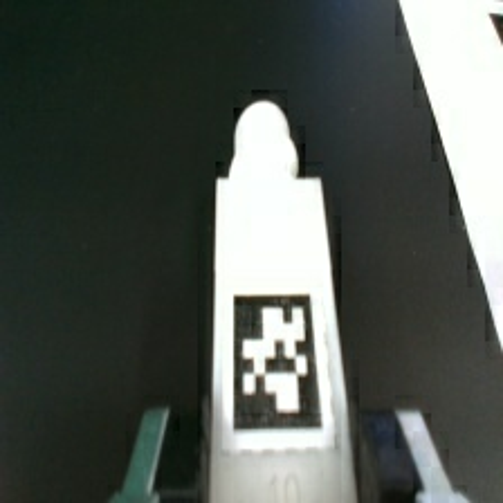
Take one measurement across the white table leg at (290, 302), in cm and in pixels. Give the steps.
True size ≈ 3.0 cm
Edges: (214, 302), (333, 302)
Size in pixels = 333 - 214 = 119 px
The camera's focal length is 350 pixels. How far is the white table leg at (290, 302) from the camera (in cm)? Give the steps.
Depth = focal length * true size / size in pixels = 350 * 3.0 / 119 = 8.8 cm
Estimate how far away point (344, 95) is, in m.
0.168
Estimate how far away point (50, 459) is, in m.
0.102
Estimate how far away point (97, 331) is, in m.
0.117
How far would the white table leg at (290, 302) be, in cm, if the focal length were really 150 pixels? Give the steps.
Depth = focal length * true size / size in pixels = 150 * 3.0 / 119 = 3.8 cm
